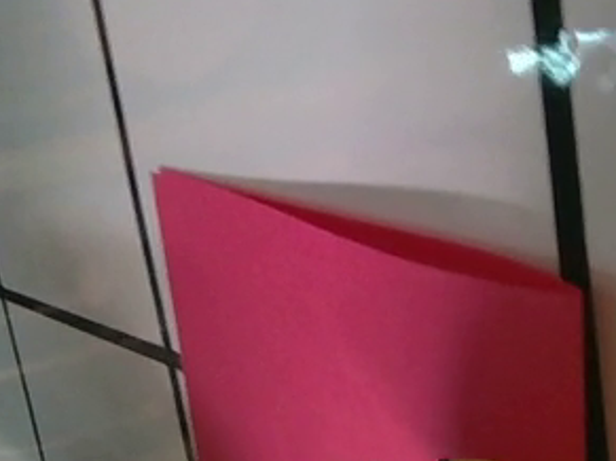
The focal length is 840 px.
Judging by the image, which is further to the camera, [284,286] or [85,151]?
[85,151]

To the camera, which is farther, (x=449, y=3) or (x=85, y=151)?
(x=85, y=151)

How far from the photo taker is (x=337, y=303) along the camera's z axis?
4.65 inches

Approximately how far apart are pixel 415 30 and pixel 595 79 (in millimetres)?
25

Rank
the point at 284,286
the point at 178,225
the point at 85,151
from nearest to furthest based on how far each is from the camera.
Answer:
the point at 284,286, the point at 178,225, the point at 85,151

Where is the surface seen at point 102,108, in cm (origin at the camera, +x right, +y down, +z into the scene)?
(-4.0, -2.4, 16.7)

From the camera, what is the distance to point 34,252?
220 millimetres

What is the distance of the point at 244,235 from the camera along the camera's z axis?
134 mm

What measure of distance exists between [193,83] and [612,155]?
77 mm

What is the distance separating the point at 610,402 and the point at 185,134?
0.085m

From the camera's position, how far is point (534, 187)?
0.289ft

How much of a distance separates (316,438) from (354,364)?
2.1 cm

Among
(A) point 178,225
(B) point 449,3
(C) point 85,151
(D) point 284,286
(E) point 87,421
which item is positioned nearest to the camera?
(B) point 449,3

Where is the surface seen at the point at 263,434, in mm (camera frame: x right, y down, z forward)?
(-7, 35, 147)

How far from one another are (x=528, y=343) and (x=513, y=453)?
15 millimetres

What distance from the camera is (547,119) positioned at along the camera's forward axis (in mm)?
84

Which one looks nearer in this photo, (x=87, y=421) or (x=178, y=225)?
(x=178, y=225)

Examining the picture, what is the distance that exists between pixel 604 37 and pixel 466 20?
0.68 inches

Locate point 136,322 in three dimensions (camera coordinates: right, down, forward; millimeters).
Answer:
(-36, 19, 181)

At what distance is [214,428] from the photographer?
0.532ft

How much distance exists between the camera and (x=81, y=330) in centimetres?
20.7

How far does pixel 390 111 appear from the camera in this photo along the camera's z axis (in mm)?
102

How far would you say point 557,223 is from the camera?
8.7 centimetres
